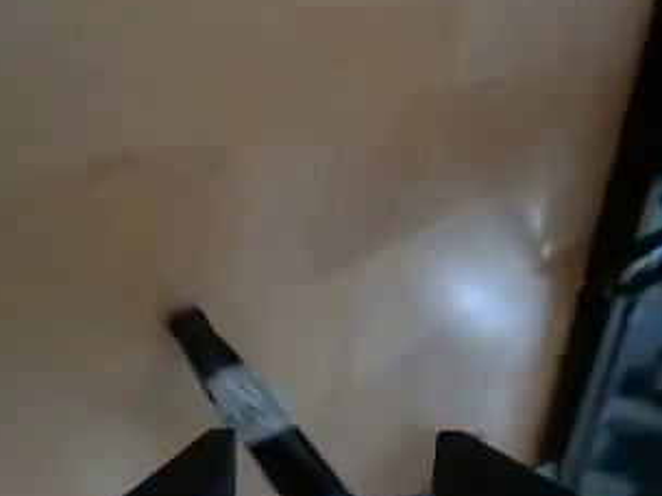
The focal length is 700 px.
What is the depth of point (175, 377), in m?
0.155
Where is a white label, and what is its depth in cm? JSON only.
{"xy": [253, 416], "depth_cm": 14.5}
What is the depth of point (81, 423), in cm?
13.8
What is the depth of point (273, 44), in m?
0.141
